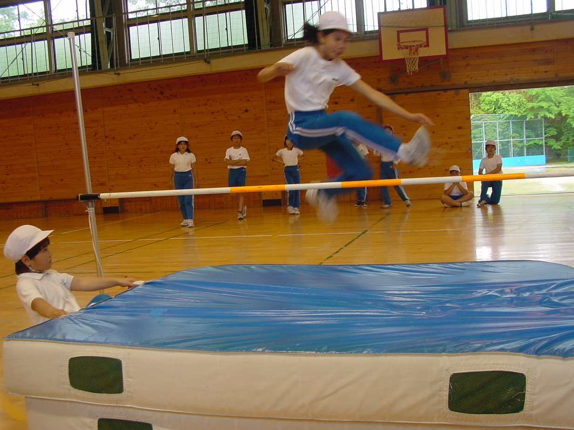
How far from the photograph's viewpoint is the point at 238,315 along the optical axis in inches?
79.1

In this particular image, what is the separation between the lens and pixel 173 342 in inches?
67.7

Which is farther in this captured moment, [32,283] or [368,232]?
[368,232]

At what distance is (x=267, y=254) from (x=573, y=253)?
8.67 ft

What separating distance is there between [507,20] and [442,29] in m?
1.46

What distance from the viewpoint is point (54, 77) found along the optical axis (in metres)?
11.1

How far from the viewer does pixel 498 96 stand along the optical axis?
804 inches

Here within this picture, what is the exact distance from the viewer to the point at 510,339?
5.07ft

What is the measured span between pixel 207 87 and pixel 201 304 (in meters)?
8.84

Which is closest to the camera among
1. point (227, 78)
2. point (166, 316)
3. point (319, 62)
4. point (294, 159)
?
point (166, 316)

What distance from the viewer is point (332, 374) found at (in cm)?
153

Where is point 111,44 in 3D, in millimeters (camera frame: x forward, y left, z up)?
(10918, 3803, 3683)

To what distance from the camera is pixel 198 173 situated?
10711mm

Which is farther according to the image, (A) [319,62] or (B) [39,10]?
(B) [39,10]

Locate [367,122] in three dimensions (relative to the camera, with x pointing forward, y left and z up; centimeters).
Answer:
(260, -42, 48)

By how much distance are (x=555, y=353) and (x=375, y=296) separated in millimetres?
924

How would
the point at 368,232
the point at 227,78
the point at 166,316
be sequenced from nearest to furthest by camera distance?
1. the point at 166,316
2. the point at 368,232
3. the point at 227,78

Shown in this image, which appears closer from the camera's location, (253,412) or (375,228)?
(253,412)

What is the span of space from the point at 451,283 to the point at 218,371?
1368mm

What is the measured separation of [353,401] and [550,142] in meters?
20.8

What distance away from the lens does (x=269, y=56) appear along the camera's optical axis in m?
9.48

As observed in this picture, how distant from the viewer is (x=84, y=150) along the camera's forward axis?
328 centimetres

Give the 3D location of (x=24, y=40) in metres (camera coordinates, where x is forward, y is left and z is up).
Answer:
(11.53, 5.98, 3.98)
